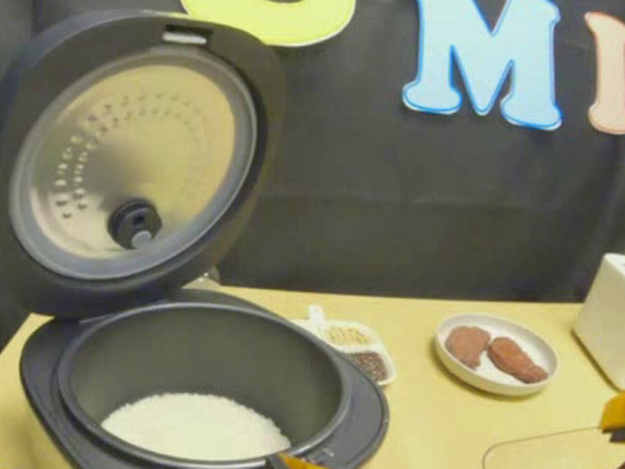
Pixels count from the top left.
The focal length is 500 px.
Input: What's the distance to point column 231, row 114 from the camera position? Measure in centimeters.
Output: 37.2 centimeters
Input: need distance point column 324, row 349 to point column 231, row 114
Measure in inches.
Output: 8.9 inches
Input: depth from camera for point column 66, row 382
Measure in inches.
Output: 11.3 inches
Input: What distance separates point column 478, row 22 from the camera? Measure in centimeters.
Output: 80.1 centimeters
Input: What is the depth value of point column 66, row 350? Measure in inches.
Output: 12.6 inches
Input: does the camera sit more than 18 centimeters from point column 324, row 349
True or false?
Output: True
